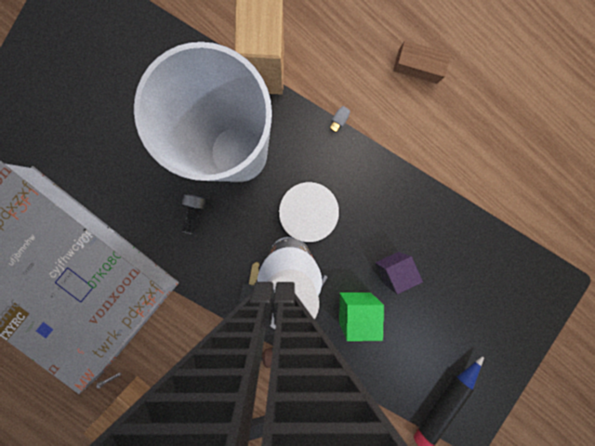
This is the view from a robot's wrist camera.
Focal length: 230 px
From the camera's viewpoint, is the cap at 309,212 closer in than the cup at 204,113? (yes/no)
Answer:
no
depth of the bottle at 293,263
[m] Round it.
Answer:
Close to 0.14 metres.
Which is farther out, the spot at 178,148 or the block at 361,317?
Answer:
The block at 361,317 sits farther back.
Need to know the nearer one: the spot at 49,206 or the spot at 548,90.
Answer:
The spot at 49,206 is closer to the camera.
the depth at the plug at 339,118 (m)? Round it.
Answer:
The camera is 0.23 metres from the plug at 339,118.
